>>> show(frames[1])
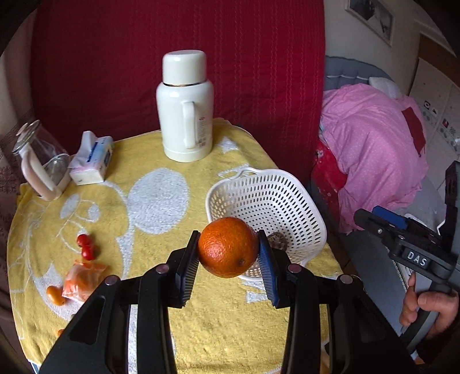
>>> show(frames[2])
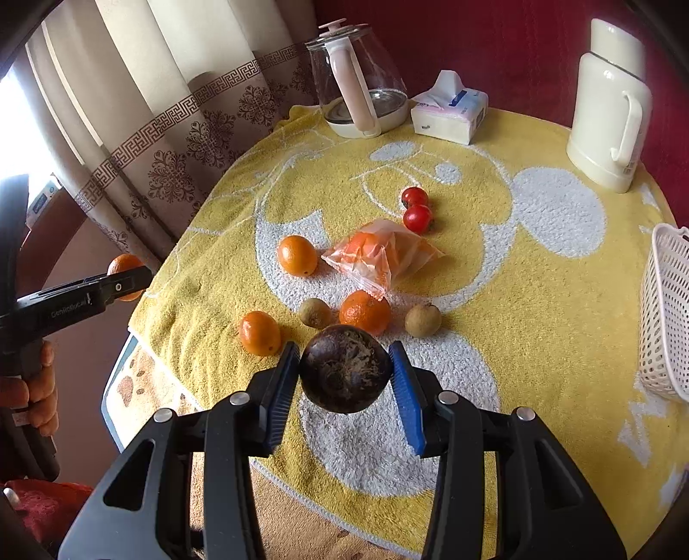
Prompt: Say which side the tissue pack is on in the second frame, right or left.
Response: right

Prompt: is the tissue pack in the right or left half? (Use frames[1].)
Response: left

